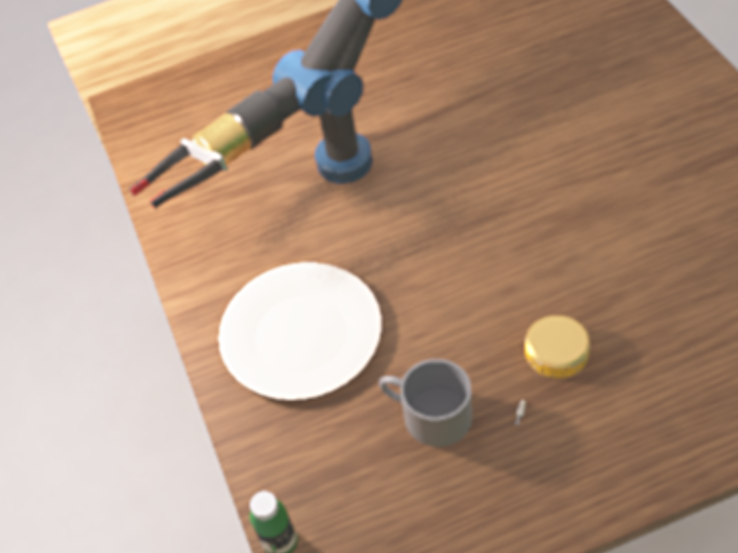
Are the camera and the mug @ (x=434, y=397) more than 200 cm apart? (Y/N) N
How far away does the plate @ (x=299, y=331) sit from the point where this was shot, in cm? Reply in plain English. From the lens, the plate @ (x=299, y=331) is about 149 cm away.
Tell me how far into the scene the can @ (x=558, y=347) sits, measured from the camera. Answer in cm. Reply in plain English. The scene depth at the can @ (x=558, y=347) is 140 cm.
